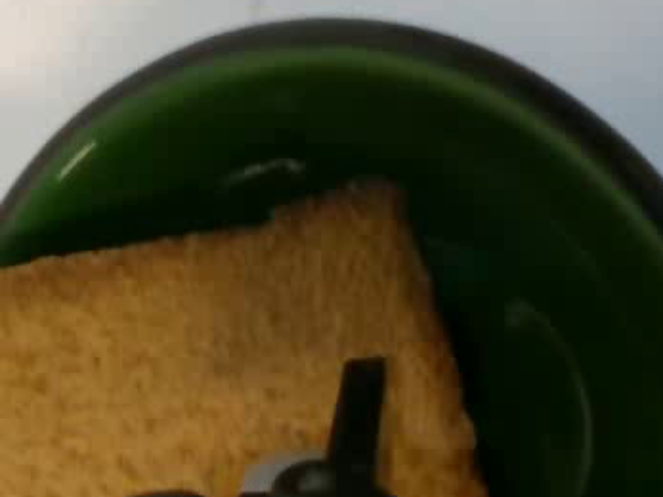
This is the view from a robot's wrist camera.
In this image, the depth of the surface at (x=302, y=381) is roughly 7.9in.
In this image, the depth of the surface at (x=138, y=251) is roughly 8.3in.
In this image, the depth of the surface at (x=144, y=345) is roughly 8.1in.
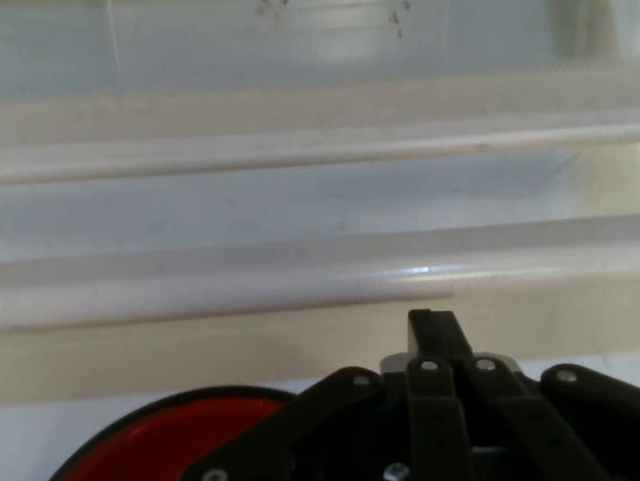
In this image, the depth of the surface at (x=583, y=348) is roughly 11.8in.
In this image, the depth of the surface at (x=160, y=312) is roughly 7.2in.
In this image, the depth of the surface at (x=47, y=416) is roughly 11.1in.
